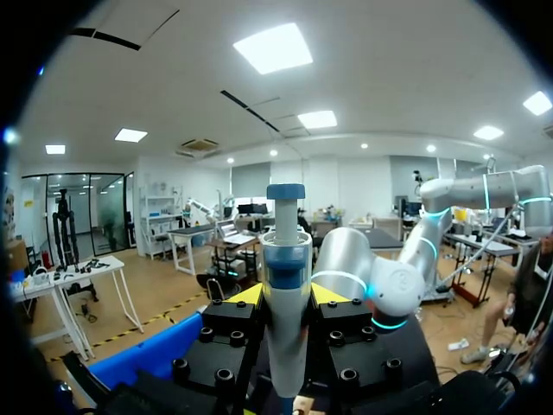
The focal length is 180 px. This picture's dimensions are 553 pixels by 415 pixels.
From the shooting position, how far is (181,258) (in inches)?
140.65

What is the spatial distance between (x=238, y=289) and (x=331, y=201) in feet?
13.675

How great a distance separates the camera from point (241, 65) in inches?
54.42

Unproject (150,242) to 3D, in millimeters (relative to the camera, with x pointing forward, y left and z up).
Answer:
(3452, 3167, -620)

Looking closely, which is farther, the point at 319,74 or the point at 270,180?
the point at 270,180

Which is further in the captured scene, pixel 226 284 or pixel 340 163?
pixel 340 163

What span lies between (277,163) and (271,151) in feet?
3.429

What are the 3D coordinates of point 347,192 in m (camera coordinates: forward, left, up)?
(4.988, -1.779, 0.677)

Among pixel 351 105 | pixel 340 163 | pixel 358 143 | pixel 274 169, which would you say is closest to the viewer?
pixel 351 105

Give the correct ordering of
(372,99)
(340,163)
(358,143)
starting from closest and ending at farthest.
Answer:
(372,99), (358,143), (340,163)

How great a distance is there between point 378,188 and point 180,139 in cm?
517.6

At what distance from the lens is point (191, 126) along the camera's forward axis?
2704mm

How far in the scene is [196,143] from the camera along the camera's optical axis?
3554 millimetres

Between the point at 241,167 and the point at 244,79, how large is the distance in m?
4.495

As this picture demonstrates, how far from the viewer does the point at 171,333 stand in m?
0.195

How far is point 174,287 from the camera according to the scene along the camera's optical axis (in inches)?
89.87

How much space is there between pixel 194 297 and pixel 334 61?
3262 millimetres

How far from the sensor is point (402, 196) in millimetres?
4497

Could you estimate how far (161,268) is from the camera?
2.954 meters

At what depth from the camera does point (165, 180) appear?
4149 millimetres

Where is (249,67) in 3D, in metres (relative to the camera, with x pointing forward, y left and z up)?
(1.442, 0.379, 1.566)

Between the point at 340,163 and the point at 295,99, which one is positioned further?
the point at 340,163

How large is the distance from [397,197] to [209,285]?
513.1 cm
